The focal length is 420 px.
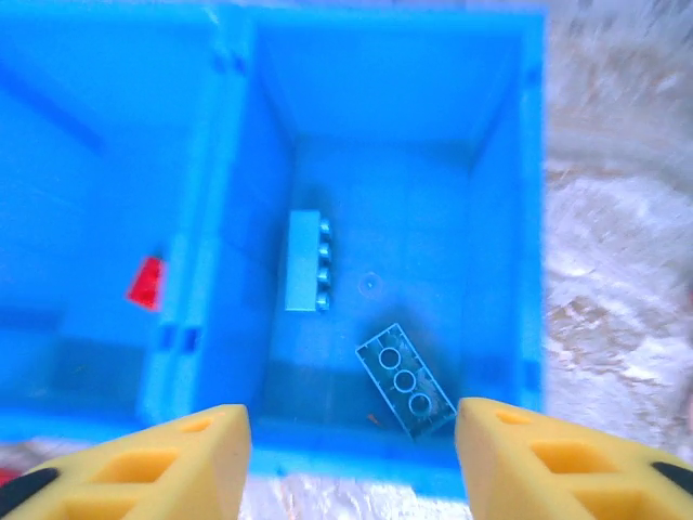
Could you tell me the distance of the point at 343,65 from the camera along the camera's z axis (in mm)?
237

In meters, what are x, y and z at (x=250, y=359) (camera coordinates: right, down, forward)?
(-0.057, 0.058, 0.246)

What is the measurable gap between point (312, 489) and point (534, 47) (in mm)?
279

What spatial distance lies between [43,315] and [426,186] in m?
0.275

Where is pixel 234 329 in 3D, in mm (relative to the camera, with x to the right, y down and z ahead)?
(-58, 36, 217)

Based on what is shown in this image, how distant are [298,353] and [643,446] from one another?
232 mm

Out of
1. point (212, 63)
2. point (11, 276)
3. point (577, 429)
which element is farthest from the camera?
point (11, 276)

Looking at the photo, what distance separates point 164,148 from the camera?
320 mm

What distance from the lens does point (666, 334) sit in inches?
10.73

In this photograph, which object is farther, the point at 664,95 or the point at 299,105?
the point at 664,95

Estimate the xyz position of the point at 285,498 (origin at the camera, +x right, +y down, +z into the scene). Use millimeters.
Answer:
(-40, 152, 267)

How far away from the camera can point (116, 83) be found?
275mm

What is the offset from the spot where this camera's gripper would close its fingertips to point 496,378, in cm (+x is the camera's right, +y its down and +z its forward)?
(6.8, 1.9, 10.1)

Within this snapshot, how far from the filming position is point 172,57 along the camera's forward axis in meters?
0.245

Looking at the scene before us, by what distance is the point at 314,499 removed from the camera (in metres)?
0.266

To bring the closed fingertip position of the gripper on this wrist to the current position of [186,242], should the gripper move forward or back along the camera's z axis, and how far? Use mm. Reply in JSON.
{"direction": "forward", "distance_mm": 95}

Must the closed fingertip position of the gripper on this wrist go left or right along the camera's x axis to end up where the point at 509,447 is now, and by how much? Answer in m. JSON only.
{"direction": "right", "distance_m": 0.025}

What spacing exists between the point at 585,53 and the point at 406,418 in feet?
0.982

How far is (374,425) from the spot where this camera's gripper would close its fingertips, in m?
0.191

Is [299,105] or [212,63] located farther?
[299,105]

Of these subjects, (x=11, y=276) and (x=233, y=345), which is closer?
(x=233, y=345)

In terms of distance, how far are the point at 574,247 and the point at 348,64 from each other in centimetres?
19.3

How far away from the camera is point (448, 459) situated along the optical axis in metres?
0.225

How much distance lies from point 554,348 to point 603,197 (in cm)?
11.2

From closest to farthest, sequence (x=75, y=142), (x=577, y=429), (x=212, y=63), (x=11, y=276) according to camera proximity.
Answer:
1. (x=577, y=429)
2. (x=212, y=63)
3. (x=11, y=276)
4. (x=75, y=142)

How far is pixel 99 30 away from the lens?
230 mm

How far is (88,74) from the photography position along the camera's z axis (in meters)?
0.268
